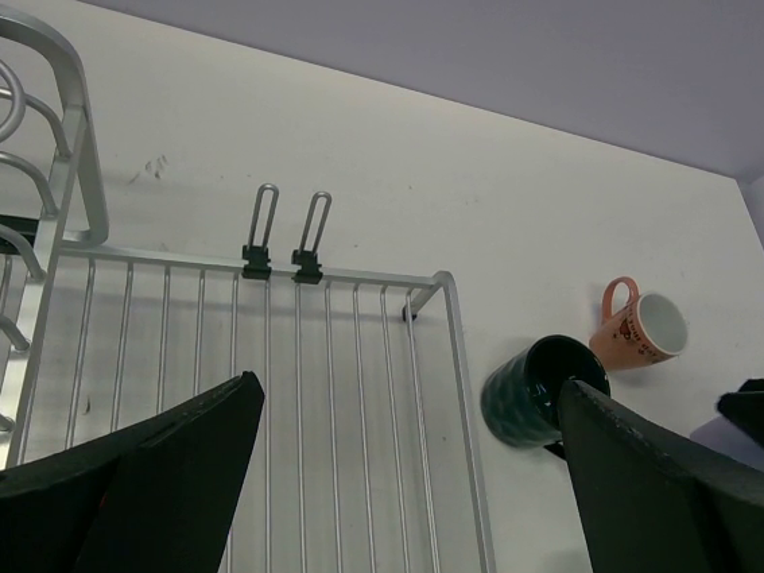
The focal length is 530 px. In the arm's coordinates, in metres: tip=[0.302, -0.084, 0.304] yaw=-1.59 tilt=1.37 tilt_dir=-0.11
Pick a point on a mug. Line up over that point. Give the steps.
Mug: at (644, 333)
Spot straight below the gripper: (256, 514)
Error right in the picture ~ 0.324 m
Error up in the picture ~ 0.175 m
Picture right, in the arm's axes = (cos(yaw), sin(yaw)) = (cos(-1.59), sin(-1.59)) = (-0.019, -1.000)
Picture up, in the arm's axes = (-sin(yaw), cos(yaw)) = (1.000, -0.019)
Move = error right * picture right + error up * picture up = 0.324 * (-0.019, -1.000) + 0.175 * (1.000, -0.019) = (0.169, -0.327) m
Target = tip + move = (0.302, -0.084) + (0.169, -0.327) = (0.471, -0.411) m
Length of the move = sqrt(0.169**2 + (-0.327)**2) = 0.368 m
Lined up before the move (within 0.02 m)? 0.368 >= 0.02, so no
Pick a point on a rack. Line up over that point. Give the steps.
Rack: at (360, 538)
Spot straight below the gripper: (256, 514)
Error right in the picture ~ 0.081 m
Error up in the picture ~ -0.013 m
Picture right, in the arm's axes = (cos(yaw), sin(yaw)) = (cos(-1.59), sin(-1.59)) = (-0.019, -1.000)
Picture up, in the arm's axes = (-sin(yaw), cos(yaw)) = (1.000, -0.019)
Move = error right * picture right + error up * picture up = 0.081 * (-0.019, -1.000) + (-0.013) * (1.000, -0.019) = (-0.015, -0.081) m
Target = tip + move = (0.302, -0.084) + (-0.015, -0.081) = (0.287, -0.165) m
Length of the move = sqrt((-0.015)**2 + (-0.081)**2) = 0.082 m
Lined up before the move (within 0.02 m)? 0.082 >= 0.02, so no
